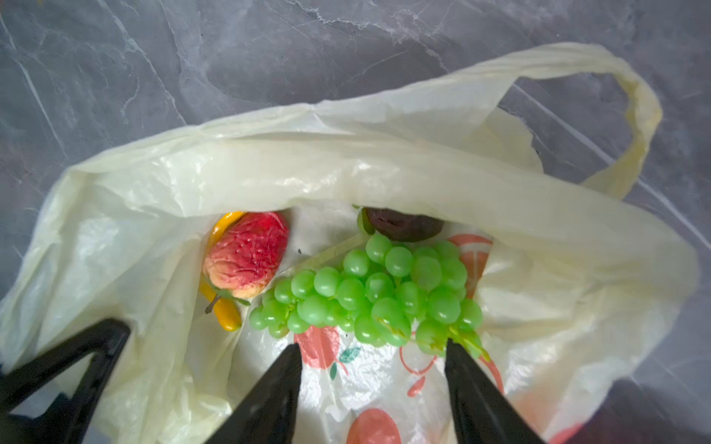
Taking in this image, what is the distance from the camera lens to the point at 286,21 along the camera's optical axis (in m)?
0.23

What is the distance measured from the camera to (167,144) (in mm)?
93

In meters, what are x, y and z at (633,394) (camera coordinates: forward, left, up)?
(0.176, -0.189, -0.118)

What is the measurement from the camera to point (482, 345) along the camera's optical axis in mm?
163

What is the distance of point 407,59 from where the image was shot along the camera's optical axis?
21.2 centimetres

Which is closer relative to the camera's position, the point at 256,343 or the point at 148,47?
the point at 256,343

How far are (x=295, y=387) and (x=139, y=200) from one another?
0.10 meters

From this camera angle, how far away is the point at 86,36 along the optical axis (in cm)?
27.1

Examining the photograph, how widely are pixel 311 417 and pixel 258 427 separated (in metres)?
0.18

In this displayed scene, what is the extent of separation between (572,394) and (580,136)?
0.17 meters

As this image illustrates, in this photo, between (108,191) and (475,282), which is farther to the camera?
(475,282)

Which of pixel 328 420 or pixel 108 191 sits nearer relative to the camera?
pixel 108 191

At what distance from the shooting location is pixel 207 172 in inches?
3.91

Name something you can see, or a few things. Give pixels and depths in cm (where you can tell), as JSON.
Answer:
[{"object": "red strawberry", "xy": [246, 256], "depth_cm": 18.6}, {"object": "plastic bag", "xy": [346, 165]}, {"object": "dark wrinkled fruit", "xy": [404, 225]}, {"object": "yellow banana", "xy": [227, 319], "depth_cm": 21.0}]

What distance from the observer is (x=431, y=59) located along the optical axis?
20.8cm

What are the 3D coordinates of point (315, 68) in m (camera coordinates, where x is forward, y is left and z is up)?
(0.225, 0.045, 0.125)

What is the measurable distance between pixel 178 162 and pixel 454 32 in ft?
0.72

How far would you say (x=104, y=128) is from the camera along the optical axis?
26.2cm
